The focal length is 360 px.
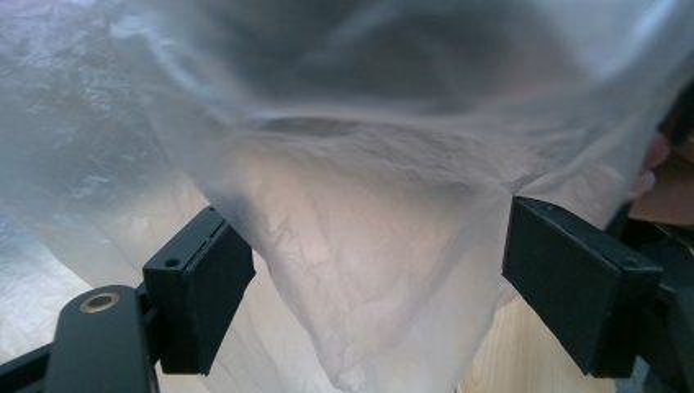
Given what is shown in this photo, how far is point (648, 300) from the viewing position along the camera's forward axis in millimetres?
61

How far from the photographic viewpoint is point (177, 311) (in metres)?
0.064

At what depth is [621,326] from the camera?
63 millimetres
